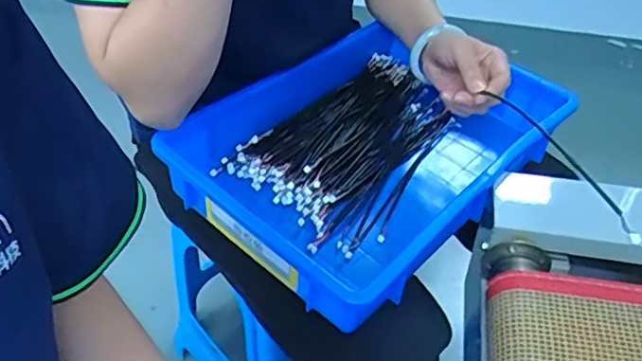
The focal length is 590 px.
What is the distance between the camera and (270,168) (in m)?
0.657

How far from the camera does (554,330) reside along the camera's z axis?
48.9 cm

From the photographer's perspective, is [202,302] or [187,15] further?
[202,302]

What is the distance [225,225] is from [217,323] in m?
0.568

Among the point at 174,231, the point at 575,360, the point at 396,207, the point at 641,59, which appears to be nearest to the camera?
the point at 575,360

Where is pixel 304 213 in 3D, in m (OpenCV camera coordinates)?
(-0.018, 0.035, 0.628)

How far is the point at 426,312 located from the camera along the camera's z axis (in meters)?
0.635

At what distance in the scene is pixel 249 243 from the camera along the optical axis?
0.572 metres

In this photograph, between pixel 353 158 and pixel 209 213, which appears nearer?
pixel 209 213

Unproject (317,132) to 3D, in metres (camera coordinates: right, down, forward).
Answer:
(-0.004, -0.059, 0.722)

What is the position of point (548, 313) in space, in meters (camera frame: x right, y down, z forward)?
(0.194, 0.113, 0.499)

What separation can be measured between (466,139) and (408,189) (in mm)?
128

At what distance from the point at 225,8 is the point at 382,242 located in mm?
277

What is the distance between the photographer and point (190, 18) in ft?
1.626

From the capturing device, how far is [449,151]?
0.753 metres

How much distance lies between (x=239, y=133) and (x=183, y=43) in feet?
0.616

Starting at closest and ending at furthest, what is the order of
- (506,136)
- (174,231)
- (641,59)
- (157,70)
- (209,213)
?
(157,70)
(209,213)
(506,136)
(174,231)
(641,59)

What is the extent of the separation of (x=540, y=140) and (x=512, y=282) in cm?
19.7

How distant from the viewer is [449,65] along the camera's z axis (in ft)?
2.085

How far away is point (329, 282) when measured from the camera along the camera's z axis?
1.596 ft

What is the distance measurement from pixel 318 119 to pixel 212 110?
0.456 ft

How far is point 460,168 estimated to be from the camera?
717 millimetres

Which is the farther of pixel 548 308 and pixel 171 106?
pixel 171 106
